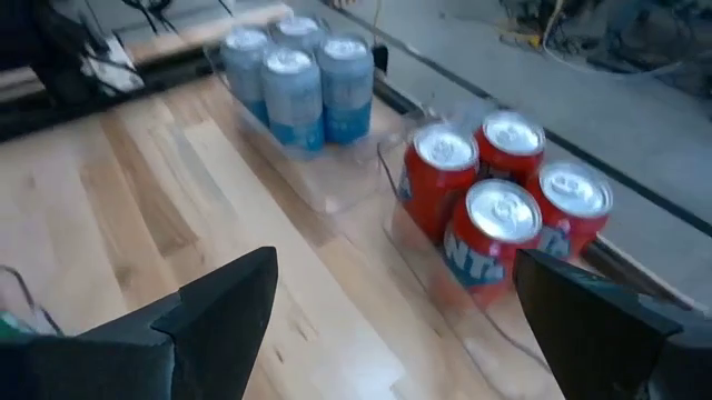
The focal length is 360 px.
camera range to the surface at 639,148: 1.82 meters.
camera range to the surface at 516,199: 0.27 meters.
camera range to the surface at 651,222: 1.50 meters.
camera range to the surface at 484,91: 2.11 meters.
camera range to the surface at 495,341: 0.33 meters.
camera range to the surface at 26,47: 0.43 meters.
